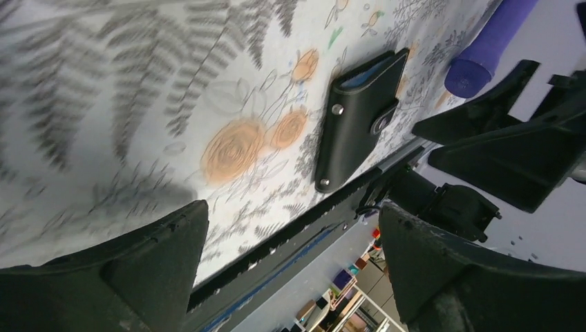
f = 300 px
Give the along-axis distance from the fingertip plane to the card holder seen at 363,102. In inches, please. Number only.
3.0
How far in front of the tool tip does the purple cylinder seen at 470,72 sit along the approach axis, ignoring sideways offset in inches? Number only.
8.8
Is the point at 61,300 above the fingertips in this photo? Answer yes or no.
no
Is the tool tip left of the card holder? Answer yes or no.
yes
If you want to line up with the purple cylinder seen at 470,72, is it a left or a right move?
right
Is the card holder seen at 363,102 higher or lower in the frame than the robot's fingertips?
higher
